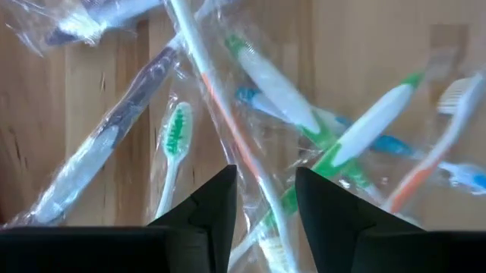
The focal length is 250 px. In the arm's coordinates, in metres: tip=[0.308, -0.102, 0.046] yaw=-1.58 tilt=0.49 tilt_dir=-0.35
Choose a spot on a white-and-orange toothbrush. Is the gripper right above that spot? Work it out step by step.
White-and-orange toothbrush: at (243, 152)
Spot straight below the gripper: (254, 178)
Error right in the image ~ -0.006 m
Error up in the image ~ 0.015 m
Image right, in the arm's axes = (cos(yaw), sin(yaw)) = (cos(-1.58), sin(-1.58)) = (-0.009, -1.000)
Image up, in the arm's axes = (-sin(yaw), cos(yaw)) = (1.000, -0.009)
Move = error right * image right + error up * image up = -0.006 * (-0.009, -1.000) + 0.015 * (1.000, -0.009) = (0.015, 0.006) m
New position = tip + move = (0.308, -0.102) + (0.015, 0.006) = (0.323, -0.096) m
Distance to move = sqrt(0.015**2 + 0.006**2) = 0.016 m
Lined up (within 0.02 m)? 0.016 < 0.02, so yes
